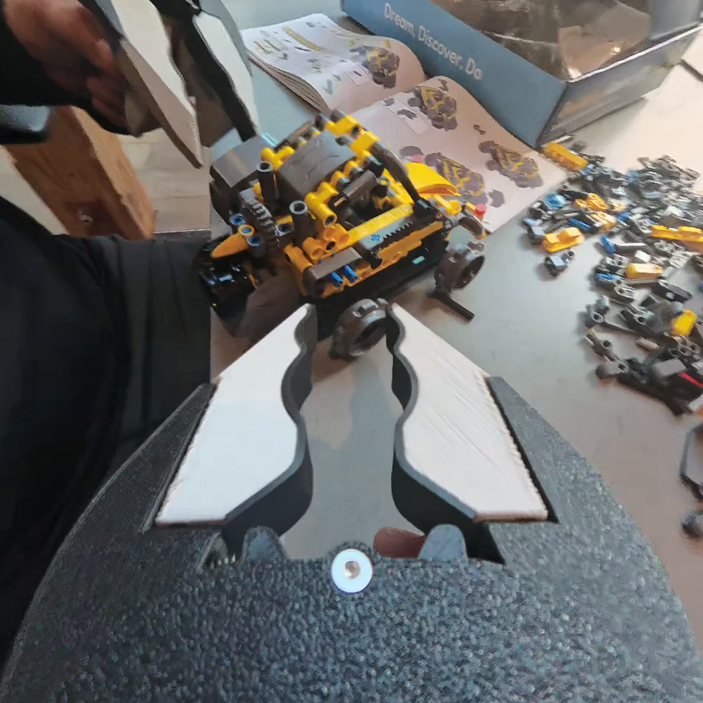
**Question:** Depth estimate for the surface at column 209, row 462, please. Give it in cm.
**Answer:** Roughly 7 centimetres

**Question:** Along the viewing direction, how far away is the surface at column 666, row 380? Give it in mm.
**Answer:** Roughly 214 millimetres

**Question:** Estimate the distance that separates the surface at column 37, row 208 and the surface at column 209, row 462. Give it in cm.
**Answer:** Roughly 158 centimetres

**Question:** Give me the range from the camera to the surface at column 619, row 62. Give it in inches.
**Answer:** Roughly 12 inches

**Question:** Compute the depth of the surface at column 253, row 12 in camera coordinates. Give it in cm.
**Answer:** Roughly 42 centimetres

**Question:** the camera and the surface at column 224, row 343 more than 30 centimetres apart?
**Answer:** No

